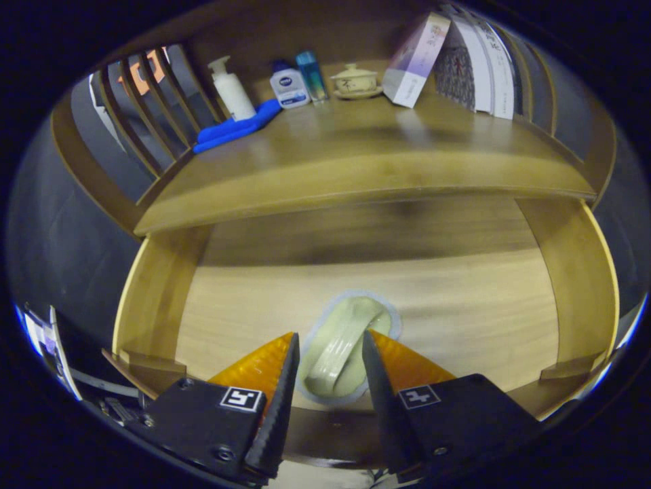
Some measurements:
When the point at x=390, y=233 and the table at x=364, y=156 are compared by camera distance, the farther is the point at x=390, y=233.
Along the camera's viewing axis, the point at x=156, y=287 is 21.6 cm out.
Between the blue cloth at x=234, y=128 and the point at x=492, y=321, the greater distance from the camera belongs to the blue cloth at x=234, y=128.
